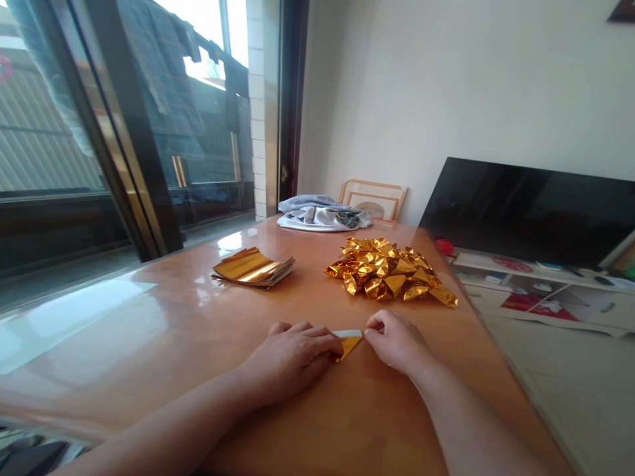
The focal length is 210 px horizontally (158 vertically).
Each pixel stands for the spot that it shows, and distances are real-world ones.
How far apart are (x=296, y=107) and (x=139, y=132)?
36.56 inches

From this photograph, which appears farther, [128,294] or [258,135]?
[258,135]

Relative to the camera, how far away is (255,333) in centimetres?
37.1

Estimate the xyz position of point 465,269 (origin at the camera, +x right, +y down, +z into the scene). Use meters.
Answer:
(1.103, 0.317, 1.398)

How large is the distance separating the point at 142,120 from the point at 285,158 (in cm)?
81.4

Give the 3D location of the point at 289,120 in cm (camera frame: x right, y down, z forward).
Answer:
(-14.8, -89.8, 130.7)

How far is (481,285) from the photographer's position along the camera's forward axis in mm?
1310

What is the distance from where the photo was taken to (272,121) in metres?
1.29

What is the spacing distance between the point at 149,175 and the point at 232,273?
0.51 m

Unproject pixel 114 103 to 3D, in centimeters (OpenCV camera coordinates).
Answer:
(-48.6, -44.0, 63.9)

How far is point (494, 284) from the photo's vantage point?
1.30 meters

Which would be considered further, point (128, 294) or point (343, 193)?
point (343, 193)

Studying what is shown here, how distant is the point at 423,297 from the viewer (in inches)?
18.04

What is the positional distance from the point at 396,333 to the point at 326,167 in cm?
172.5

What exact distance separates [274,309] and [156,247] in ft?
2.23

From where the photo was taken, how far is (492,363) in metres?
0.30

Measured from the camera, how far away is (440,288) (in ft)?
1.49

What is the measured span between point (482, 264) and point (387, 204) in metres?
0.87

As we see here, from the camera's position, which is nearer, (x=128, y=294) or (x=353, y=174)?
(x=128, y=294)

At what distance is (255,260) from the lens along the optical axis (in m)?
0.57

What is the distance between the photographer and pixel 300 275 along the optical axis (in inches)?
22.13
